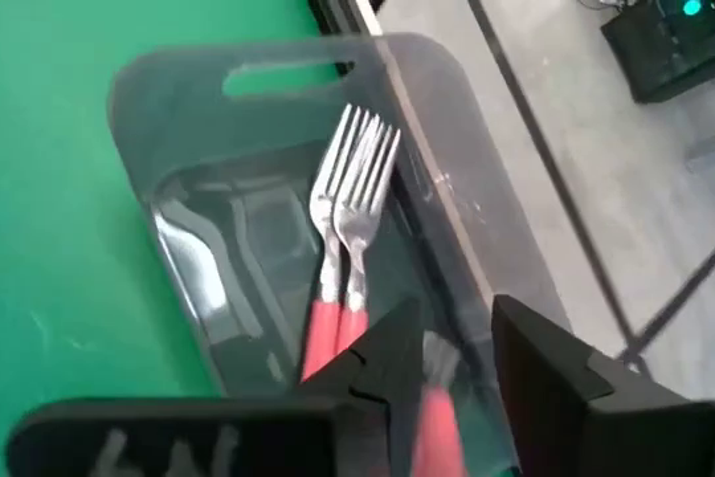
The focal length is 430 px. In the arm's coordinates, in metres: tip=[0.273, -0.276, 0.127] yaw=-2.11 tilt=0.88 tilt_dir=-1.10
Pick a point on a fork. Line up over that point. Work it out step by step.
Fork: at (360, 200)
Where the gripper would land: (312, 349)
Offset right in the picture ~ 0.014 m
Offset up in the picture ~ 0.071 m
Picture right, in the arm's axes = (cos(yaw), sin(yaw)) = (cos(-2.11), sin(-2.11)) = (-0.513, -0.858)
Picture up, in the arm's axes = (-sin(yaw), cos(yaw)) = (0.858, -0.513)
Move = offset right * picture right + offset up * picture up = 0.014 * (-0.513, -0.858) + 0.071 * (0.858, -0.513) = (0.054, -0.048) m
Target = tip + move = (0.273, -0.276) + (0.054, -0.048) = (0.327, -0.324) m
Distance to move = sqrt(0.054**2 + (-0.048)**2) = 0.072 m
Lined up before the move (within 0.02 m)? 0.072 >= 0.02, so no
